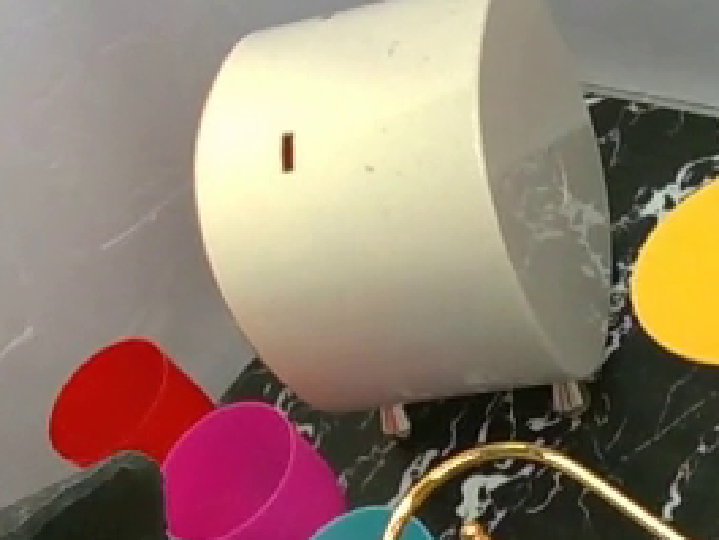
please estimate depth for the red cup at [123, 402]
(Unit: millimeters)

676 millimetres.

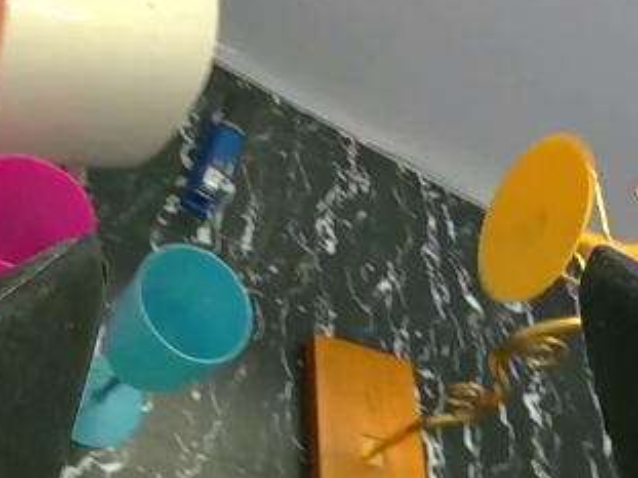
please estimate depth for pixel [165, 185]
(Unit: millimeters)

795 millimetres.

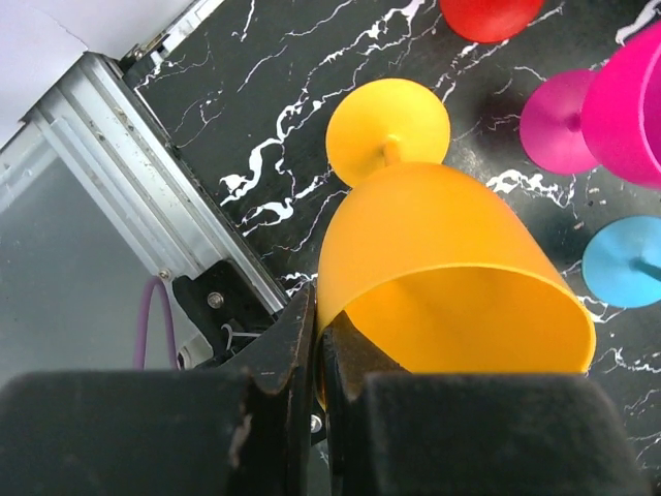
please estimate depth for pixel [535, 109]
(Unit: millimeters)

300 millimetres.

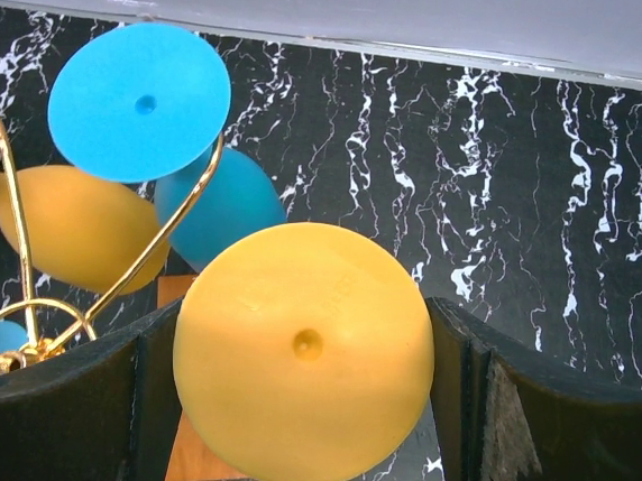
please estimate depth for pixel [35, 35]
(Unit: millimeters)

609 millimetres.

